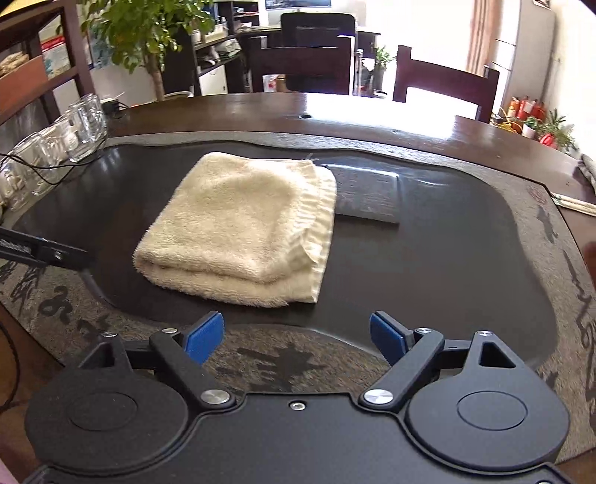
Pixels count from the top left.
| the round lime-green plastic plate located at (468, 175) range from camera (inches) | not in frame |
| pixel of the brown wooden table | (335, 111) |
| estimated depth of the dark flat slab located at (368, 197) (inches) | 11.9 |
